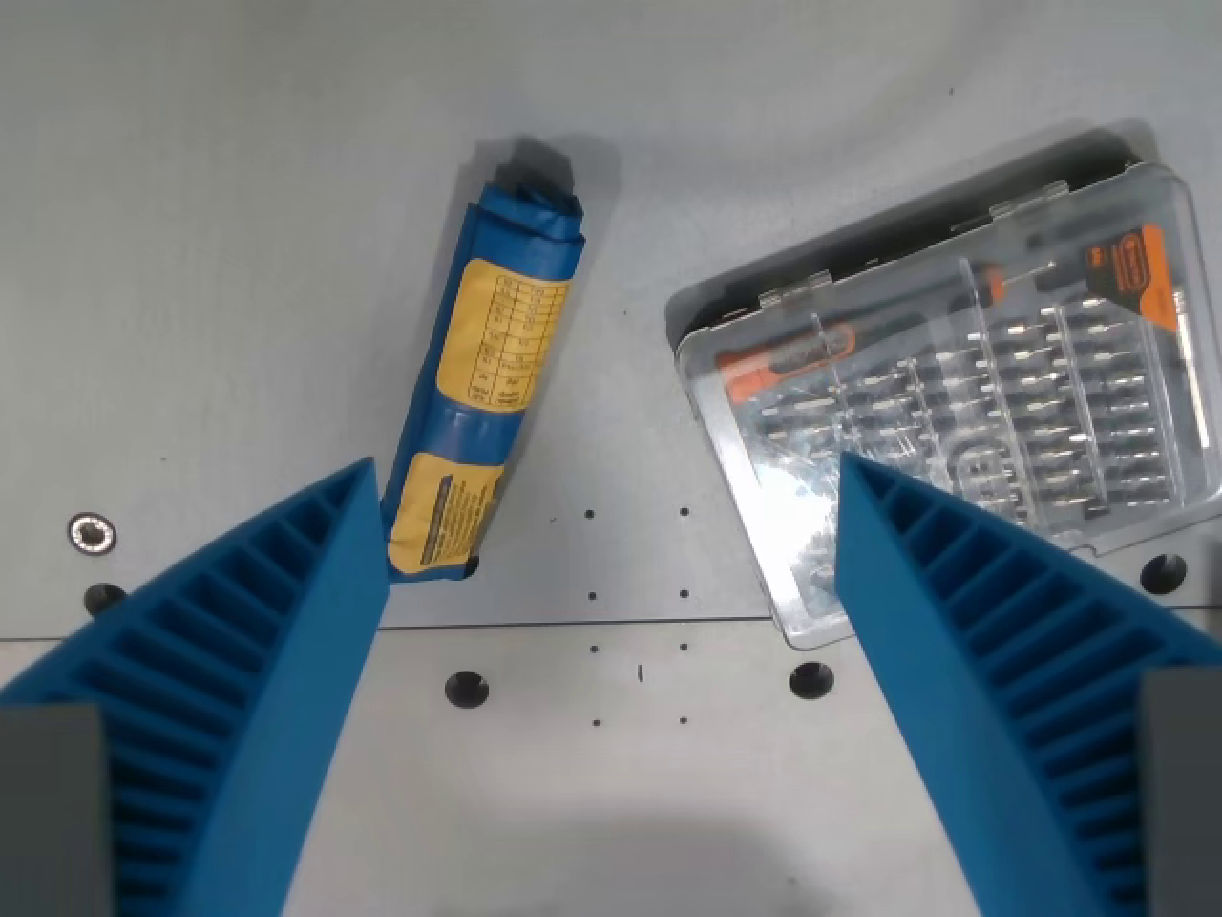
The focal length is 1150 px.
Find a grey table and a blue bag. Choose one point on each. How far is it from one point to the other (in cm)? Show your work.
Grey table: pixel (230, 230), depth ~ 39.0 cm
Blue bag: pixel (482, 363), depth ~ 37.9 cm
Gap in the image plane ~ 9.7 cm
Depth gap = 39.0 - 37.9 = 1.1 cm
Total distance = sqrt(gap in the image plane**2 + depth gap**2) = sqrt(9.7**2 + 1.1**2) = 9.8 cm
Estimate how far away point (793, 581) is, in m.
0.431
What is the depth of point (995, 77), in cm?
37.3
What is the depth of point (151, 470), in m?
0.429
